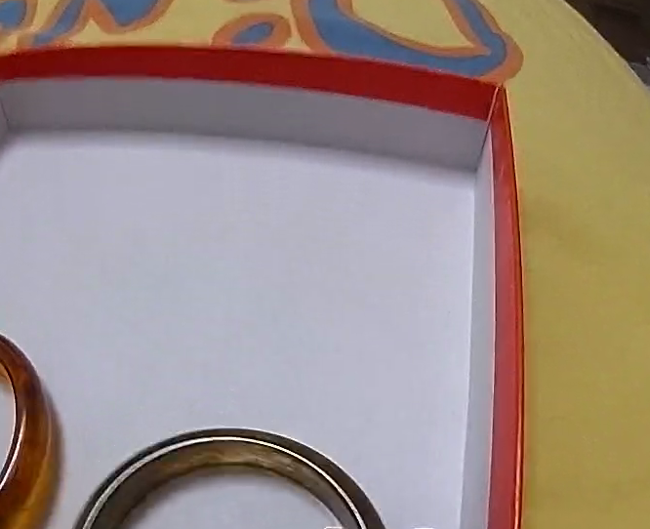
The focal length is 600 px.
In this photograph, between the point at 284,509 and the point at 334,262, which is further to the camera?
the point at 334,262

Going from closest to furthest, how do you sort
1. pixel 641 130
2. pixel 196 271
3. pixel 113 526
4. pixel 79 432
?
pixel 113 526
pixel 79 432
pixel 196 271
pixel 641 130

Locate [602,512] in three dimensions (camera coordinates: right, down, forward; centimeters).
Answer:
(7.1, 6.1, 13.2)

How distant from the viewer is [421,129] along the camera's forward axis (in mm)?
211

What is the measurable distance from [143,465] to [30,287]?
82 millimetres

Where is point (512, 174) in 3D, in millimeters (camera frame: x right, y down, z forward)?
(53, -27, 166)

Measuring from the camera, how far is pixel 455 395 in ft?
0.516

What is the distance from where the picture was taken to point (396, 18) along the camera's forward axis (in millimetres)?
322

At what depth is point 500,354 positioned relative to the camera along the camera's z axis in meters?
0.137

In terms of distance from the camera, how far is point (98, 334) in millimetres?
169

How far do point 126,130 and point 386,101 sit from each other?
4.01 inches

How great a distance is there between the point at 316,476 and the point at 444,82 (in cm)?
13.6

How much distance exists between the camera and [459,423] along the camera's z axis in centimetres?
15.2

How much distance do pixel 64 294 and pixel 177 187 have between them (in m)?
0.056

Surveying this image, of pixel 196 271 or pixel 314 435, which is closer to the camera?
pixel 314 435

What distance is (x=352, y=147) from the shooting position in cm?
22.1

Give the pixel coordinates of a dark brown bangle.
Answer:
(210, 446)

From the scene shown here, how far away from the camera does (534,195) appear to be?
8.64 inches
